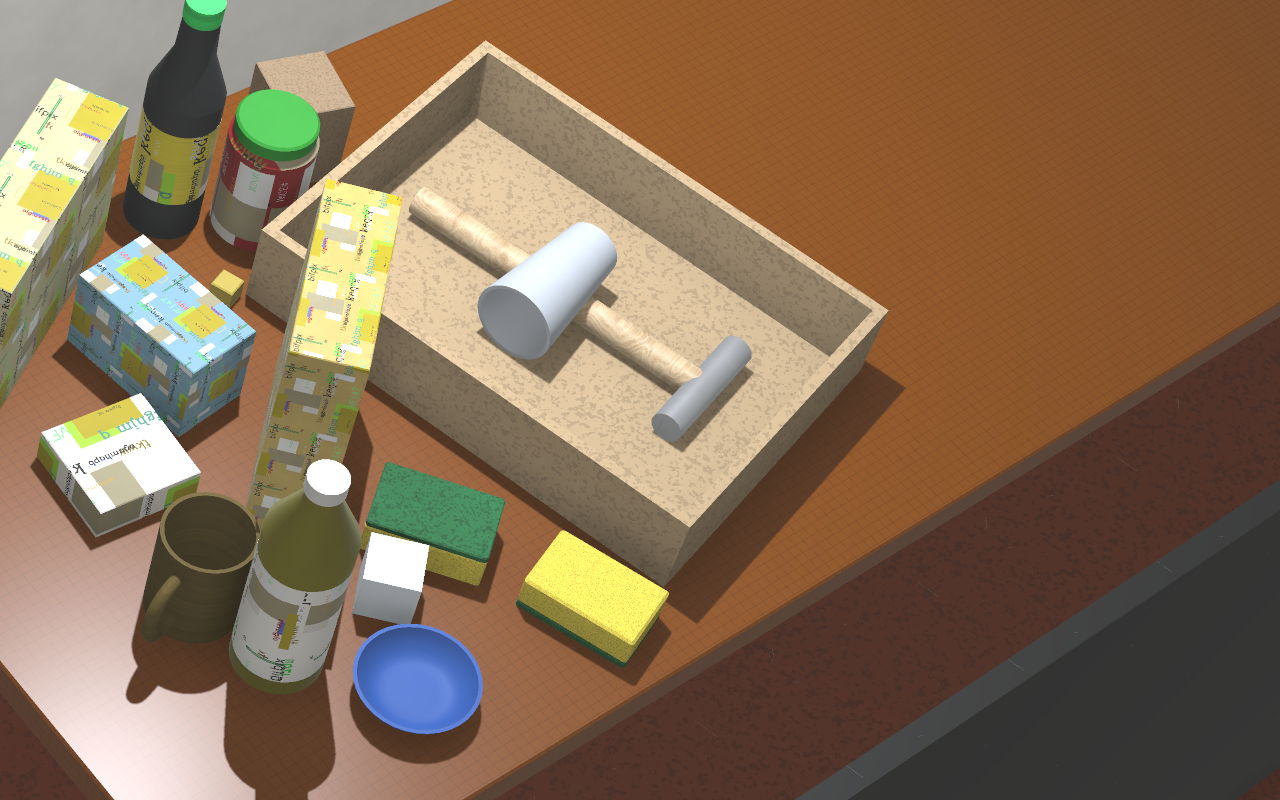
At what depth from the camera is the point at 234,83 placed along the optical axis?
311.7 cm

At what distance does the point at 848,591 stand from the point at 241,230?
969 mm

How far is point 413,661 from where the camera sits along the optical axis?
93.60 inches

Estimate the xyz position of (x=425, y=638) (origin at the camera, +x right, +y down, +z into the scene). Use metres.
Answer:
(-0.154, 0.171, 2.380)

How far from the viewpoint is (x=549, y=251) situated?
258.8 cm

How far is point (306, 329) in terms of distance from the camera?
227.4 centimetres

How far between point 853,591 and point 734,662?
0.167m

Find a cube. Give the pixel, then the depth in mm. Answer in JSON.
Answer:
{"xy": [390, 579], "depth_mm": 2370}

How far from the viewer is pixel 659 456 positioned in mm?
2561

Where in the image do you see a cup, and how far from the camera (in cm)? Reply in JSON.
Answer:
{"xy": [546, 291], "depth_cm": 255.2}

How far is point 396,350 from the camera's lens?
2500mm

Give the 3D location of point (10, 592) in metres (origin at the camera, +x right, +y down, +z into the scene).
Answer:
(-0.443, 0.136, 2.333)

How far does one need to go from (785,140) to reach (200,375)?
0.639m

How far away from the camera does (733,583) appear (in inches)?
98.57

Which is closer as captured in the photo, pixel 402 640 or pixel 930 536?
pixel 402 640

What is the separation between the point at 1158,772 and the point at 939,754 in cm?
65.6

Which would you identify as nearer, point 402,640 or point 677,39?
point 402,640

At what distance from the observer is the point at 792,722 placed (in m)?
3.199
